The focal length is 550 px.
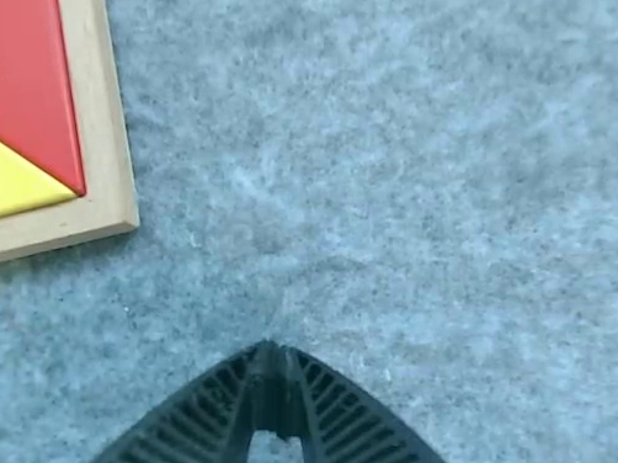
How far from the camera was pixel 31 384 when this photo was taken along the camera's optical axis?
0.142 meters

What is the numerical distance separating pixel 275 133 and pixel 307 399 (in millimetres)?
71

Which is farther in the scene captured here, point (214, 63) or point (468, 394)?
point (214, 63)

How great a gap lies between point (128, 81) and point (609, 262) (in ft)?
0.428

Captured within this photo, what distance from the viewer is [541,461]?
123 mm

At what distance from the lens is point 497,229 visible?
0.436 ft

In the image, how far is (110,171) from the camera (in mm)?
140

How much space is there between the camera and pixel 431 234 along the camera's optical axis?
5.31 inches

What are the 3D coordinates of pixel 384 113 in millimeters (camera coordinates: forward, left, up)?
(142, -19, 30)

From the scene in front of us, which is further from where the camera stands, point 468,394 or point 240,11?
point 240,11

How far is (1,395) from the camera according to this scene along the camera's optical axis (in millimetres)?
142

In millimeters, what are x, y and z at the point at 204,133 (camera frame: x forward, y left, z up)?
(148, 27, 26)

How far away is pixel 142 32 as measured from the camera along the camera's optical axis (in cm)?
15.6

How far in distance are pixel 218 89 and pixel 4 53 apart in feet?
0.186

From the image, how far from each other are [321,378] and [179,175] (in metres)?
0.068

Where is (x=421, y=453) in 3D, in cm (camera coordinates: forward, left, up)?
(9.2, -1.9, -3.7)

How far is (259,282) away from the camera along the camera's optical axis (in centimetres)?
13.9

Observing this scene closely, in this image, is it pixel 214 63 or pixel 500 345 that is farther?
pixel 214 63

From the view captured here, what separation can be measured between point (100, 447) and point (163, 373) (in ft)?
0.079

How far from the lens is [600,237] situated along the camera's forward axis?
12.9 cm

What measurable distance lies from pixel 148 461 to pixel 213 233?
65mm
